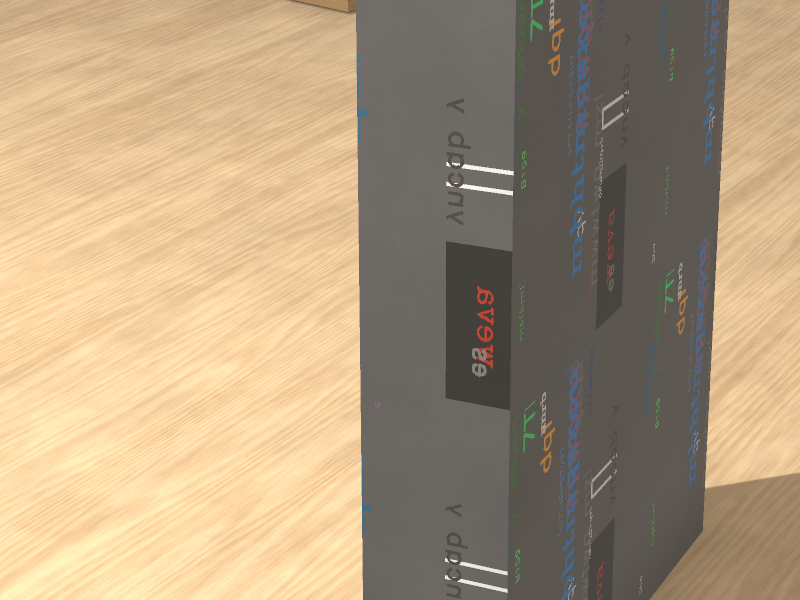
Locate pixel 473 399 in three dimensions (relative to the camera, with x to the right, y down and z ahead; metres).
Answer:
(0.023, 0.032, 0.701)

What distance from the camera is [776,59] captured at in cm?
163.3

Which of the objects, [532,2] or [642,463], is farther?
[642,463]

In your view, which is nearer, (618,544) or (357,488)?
(618,544)

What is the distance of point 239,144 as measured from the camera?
4.723ft

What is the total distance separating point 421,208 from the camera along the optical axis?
27.01 inches

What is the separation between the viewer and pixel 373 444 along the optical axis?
2.374 ft

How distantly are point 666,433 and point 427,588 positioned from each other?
0.521 ft

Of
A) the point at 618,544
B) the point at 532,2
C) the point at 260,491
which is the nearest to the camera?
the point at 532,2

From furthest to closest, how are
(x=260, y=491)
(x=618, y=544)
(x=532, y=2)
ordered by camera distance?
(x=260, y=491) > (x=618, y=544) > (x=532, y=2)

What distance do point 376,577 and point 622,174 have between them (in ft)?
0.529

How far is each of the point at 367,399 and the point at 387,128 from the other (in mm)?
93

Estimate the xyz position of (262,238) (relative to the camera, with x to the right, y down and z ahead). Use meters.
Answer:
(-0.079, -0.035, 1.268)

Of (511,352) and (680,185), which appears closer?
(511,352)

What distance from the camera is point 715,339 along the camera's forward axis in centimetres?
112.1

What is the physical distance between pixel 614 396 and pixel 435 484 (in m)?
0.099

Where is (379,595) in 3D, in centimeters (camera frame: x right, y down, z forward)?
(-0.7, 9.9, 74.3)

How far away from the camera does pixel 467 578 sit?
0.725 m

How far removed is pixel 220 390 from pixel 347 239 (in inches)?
8.82

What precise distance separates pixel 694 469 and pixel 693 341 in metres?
0.060

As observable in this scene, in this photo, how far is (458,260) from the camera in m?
0.686

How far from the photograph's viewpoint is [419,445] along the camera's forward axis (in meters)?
0.716

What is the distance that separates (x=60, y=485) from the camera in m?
0.967
